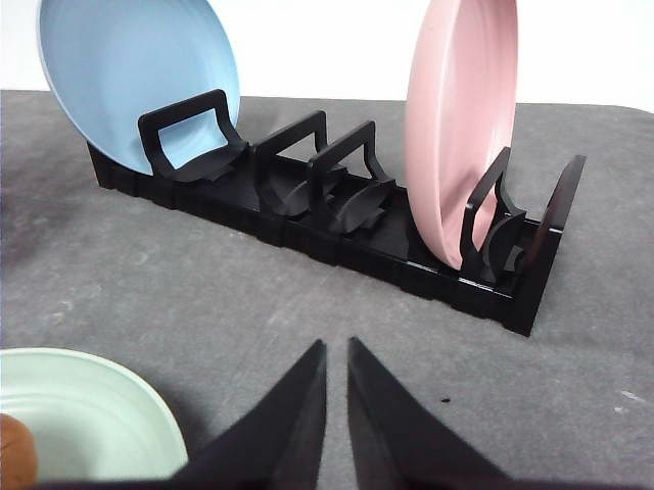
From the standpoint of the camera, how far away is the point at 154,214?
403mm

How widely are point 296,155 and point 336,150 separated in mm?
177

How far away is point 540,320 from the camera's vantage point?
30.5cm

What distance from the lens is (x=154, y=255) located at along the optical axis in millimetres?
353

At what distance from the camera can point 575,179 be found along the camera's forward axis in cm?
30.0

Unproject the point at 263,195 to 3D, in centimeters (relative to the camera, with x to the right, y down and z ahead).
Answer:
(-5.7, -3.8, 36.2)

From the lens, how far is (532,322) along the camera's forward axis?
28.8cm

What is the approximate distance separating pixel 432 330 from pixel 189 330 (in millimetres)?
153

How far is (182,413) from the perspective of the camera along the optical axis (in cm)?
24.0

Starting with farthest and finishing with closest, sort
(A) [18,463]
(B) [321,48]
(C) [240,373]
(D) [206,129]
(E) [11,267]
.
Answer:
(B) [321,48]
(D) [206,129]
(E) [11,267]
(C) [240,373]
(A) [18,463]

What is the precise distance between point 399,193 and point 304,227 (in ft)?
0.365

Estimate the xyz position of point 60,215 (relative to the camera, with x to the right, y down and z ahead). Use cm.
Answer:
(-23.6, -2.4, 39.9)

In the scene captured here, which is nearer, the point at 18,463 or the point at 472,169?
the point at 18,463

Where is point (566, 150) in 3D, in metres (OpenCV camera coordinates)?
(0.270, -0.109, 0.544)

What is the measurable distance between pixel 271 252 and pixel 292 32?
42.5 cm

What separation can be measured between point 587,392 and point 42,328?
0.324 metres

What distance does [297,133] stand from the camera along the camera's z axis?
0.387m

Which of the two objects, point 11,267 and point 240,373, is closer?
point 240,373

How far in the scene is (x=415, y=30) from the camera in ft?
2.140

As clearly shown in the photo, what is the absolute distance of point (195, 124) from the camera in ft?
1.524

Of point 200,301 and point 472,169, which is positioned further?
point 472,169

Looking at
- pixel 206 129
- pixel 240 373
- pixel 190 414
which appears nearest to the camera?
pixel 190 414

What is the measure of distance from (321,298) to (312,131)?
0.163 m
